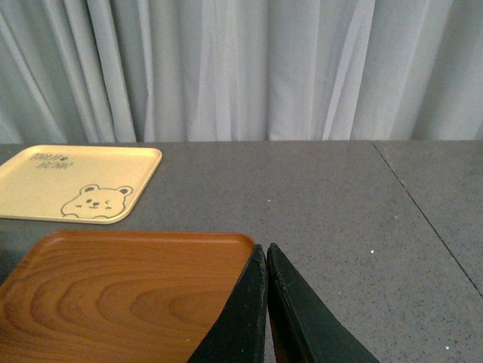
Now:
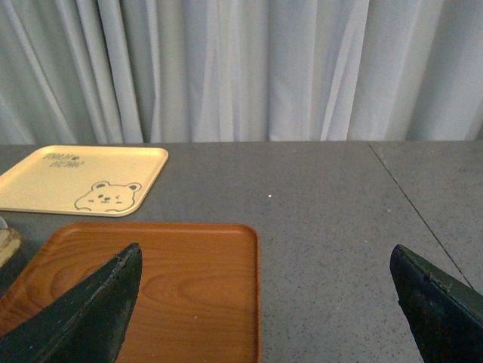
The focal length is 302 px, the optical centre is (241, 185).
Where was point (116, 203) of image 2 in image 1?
[106, 209]
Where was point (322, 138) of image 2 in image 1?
[324, 137]
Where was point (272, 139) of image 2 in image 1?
[271, 138]
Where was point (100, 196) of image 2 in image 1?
[89, 201]
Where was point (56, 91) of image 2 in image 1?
[43, 87]
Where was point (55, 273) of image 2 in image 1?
[36, 288]
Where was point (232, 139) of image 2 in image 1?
[229, 138]
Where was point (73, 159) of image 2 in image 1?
[62, 160]
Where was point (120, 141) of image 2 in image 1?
[112, 140]
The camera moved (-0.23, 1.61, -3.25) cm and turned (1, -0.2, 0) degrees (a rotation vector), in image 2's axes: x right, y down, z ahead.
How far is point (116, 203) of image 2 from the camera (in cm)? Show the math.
Same point in image 1: (106, 209)
Lens distortion: small
Corrected for the turn = (106, 209) rotated by (-1, 0.2, 0) degrees = (107, 214)
Disparity in y = 214 − 203 = 11 px
Pixels from centre = 214 − 185 = 29 px
Depth = (focal length × move down − pixels from centre × move ahead) ÷ disparity = (302 × 1.61 − 29 × (-3.25)) ÷ 11 = (486.22 − (-94.25)) ÷ 11 = 580.47 ÷ 11 = 52.8 cm
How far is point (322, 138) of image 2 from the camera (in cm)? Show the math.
Same point in image 1: (324, 137)
Lens distortion: small
Corrected for the turn = (324, 137) rotated by (-1, 0.2, 0) degrees = (325, 142)
Disparity in y = 142 − 138 = 4 px, too small to triangulate
Depth by eye ≈ 69.6 cm
